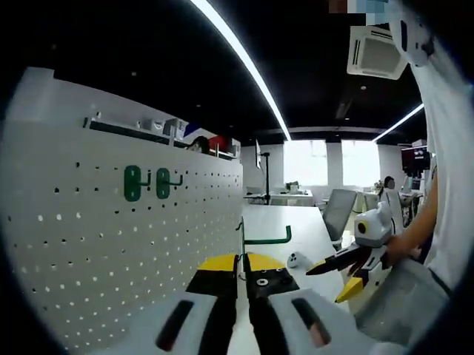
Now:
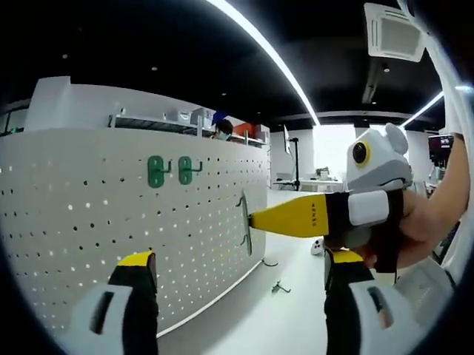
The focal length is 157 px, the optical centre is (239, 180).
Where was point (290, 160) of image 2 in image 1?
[260, 175]
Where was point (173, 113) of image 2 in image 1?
[147, 122]
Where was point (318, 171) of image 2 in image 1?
[288, 185]
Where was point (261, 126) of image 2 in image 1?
[232, 140]
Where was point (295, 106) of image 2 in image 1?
[267, 121]
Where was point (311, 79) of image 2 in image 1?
[286, 95]
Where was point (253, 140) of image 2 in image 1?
[224, 154]
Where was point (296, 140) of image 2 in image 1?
[267, 154]
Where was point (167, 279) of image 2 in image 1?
[147, 299]
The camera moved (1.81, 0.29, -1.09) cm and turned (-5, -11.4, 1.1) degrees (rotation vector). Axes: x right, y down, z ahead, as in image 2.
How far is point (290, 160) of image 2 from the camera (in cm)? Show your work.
Match in image 1: (260, 175)
Lens distortion: small
Without the rotation = (260, 175) rotated by (5, 11.4, -1.1) degrees = (293, 160)
Disparity in x = 293 − 290 = 3 px, too small to triangulate
Depth by eye ≈ 493.0 cm
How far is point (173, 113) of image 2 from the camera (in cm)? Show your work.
Match in image 1: (147, 122)
Lens distortion: too large to triangulate
Depth by eye ≈ 248.3 cm
